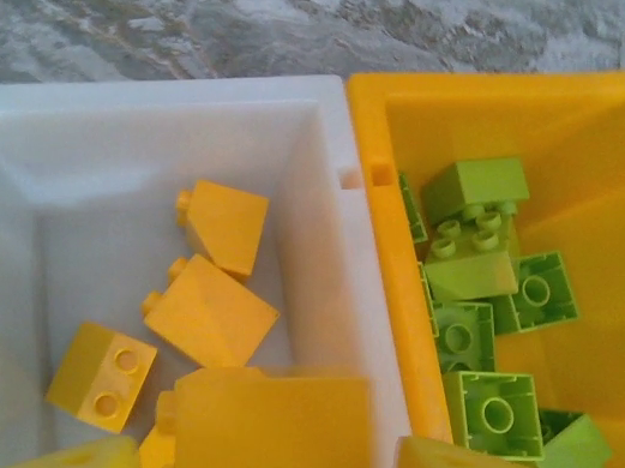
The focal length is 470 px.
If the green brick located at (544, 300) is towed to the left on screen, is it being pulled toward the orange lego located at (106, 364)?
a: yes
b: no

a

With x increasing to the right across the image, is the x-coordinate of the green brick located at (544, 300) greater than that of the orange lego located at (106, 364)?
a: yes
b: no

a

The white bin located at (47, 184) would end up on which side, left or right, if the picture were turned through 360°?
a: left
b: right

a

